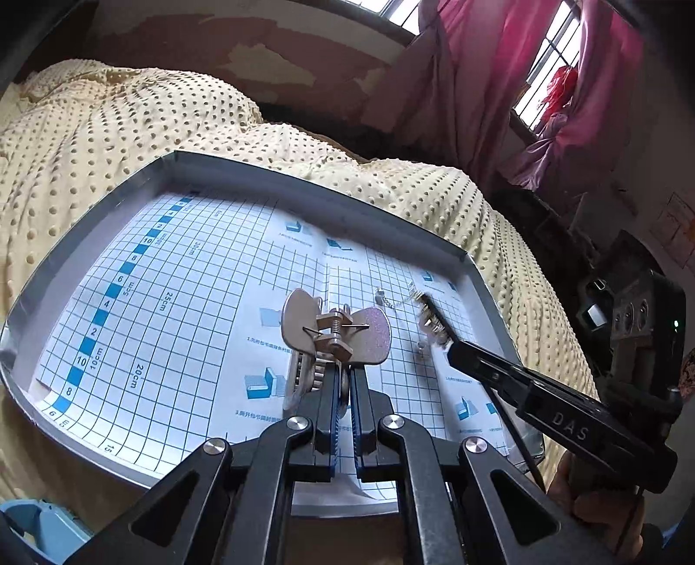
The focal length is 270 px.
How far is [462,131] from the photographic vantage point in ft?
2.838

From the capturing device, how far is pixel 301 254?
0.211 m

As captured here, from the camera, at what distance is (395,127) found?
892mm

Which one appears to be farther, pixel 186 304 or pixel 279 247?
pixel 279 247

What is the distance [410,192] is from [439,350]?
0.230m

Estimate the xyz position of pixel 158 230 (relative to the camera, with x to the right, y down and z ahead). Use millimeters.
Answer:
(-139, -54, 161)

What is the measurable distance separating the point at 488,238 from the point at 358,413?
380mm

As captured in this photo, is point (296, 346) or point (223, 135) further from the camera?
point (223, 135)

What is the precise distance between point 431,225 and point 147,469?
0.362 m

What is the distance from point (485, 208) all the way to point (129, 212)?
0.525m

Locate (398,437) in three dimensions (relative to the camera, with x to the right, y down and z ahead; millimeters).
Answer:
(16, 39, 69)

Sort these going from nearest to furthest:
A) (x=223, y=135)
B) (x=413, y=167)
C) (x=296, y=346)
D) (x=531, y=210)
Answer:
(x=296, y=346), (x=223, y=135), (x=413, y=167), (x=531, y=210)

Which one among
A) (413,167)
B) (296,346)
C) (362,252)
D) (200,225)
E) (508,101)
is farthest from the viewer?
(508,101)

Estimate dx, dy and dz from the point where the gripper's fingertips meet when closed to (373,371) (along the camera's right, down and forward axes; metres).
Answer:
(0.020, 0.010, 0.040)

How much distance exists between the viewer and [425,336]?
0.211m

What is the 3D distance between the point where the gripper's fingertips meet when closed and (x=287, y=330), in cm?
3.9

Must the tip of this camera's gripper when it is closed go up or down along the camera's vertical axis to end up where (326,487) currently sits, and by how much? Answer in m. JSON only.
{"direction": "down", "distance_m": 0.057}

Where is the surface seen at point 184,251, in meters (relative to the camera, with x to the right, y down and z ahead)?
(-0.111, -0.035, 0.161)

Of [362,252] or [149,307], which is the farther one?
[362,252]

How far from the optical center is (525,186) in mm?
951

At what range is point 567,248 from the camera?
39.85 inches

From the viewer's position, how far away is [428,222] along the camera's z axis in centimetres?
32.3

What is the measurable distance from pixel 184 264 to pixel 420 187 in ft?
1.071

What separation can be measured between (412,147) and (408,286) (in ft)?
3.301

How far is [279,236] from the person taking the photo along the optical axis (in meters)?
0.212

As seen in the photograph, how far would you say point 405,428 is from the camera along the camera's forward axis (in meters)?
0.072

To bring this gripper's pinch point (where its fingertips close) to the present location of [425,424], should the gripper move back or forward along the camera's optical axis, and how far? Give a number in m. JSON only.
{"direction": "forward", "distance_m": 0.028}
